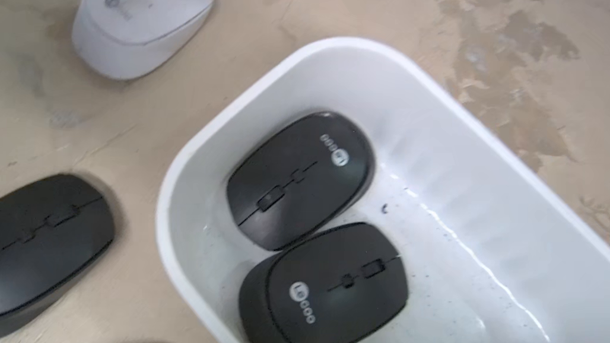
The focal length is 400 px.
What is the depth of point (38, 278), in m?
0.206
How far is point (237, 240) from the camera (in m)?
0.251
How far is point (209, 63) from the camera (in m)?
0.285
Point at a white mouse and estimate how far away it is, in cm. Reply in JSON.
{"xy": [145, 8], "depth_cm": 25.6}
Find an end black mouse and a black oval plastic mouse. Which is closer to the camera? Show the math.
End black mouse: pixel (7, 260), depth ≈ 20.3 cm
Black oval plastic mouse: pixel (304, 177), depth ≈ 23.3 cm
Compare the depths: 20.3 < 23.3
Closer: end black mouse
